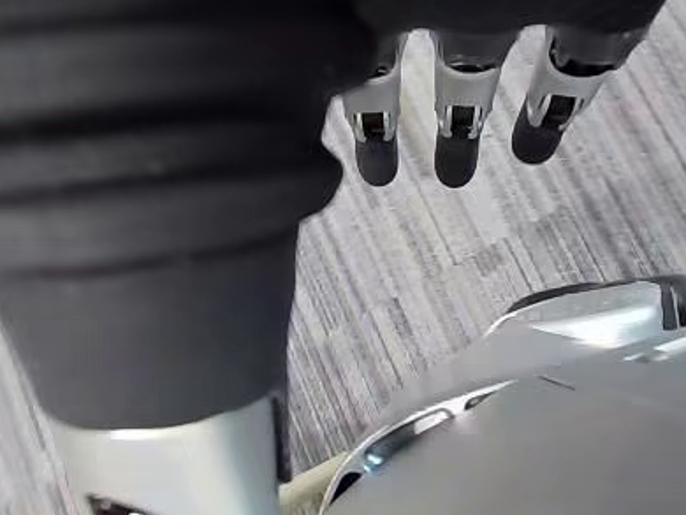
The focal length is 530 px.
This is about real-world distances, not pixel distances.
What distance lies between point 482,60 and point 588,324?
0.078 meters

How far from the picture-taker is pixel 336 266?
2.169 ft

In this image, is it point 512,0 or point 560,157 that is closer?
point 512,0

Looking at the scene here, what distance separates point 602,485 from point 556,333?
47 millimetres

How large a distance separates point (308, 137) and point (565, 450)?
2.04 inches

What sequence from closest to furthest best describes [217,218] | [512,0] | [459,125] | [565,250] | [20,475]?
[217,218]
[512,0]
[459,125]
[565,250]
[20,475]

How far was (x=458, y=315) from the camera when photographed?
1.934ft

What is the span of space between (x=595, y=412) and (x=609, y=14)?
0.057m

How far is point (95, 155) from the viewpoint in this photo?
4.4cm

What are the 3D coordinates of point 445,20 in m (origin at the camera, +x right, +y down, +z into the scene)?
(0.013, -0.030, 0.070)

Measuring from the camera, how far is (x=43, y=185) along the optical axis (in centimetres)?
4.2

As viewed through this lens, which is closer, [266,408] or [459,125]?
[266,408]

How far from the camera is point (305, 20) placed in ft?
0.148

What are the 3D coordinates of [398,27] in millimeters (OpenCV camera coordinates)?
(7, -27, 67)

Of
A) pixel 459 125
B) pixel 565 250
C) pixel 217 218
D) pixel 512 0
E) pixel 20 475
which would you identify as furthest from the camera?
pixel 20 475

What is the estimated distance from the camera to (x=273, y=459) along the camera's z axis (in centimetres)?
6.0

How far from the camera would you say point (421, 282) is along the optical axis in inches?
24.21

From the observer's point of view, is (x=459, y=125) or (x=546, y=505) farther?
(x=459, y=125)

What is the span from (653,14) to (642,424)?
0.221 ft

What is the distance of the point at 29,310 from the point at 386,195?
62.0 centimetres

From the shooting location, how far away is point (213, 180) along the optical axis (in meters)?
0.045

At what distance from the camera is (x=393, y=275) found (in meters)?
0.630

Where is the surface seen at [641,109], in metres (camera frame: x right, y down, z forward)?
(0.317, -0.157, 0.557)
